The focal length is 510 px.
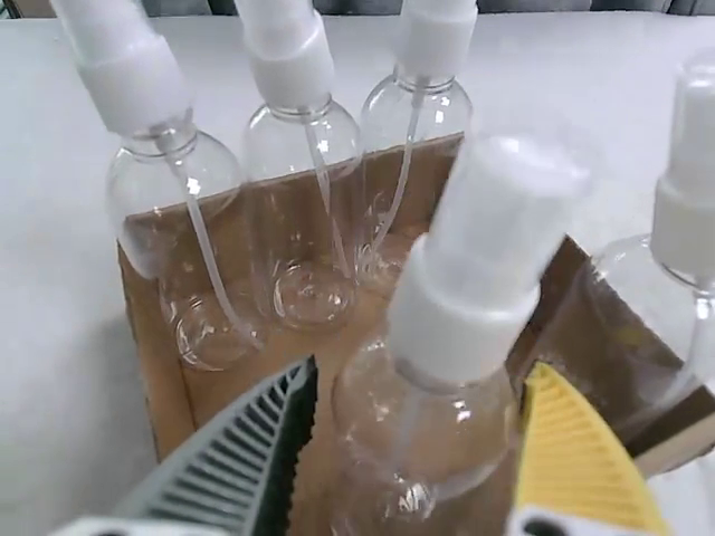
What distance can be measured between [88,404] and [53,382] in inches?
0.67

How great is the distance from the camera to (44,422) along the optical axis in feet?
0.605

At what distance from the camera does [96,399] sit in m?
0.191

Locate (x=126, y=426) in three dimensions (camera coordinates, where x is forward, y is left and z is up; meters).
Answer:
(0.187, 0.081, -0.059)

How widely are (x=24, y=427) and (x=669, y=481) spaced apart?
23.1 cm

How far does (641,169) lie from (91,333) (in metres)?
0.290

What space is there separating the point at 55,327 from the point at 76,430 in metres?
0.045

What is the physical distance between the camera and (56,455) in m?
0.179

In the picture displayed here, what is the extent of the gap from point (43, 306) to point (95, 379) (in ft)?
0.137

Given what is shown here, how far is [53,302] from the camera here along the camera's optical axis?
0.211 m

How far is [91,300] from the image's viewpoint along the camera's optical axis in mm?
214

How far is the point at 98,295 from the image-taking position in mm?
216

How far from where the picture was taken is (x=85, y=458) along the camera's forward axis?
0.180 m

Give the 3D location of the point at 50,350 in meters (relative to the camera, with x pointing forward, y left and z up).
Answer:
(0.199, 0.117, -0.033)

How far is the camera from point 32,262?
0.723ft

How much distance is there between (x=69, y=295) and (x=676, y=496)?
244mm

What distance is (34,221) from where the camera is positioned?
233 mm

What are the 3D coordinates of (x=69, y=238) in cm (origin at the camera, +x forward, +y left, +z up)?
(23.0, 12.6, 1.2)
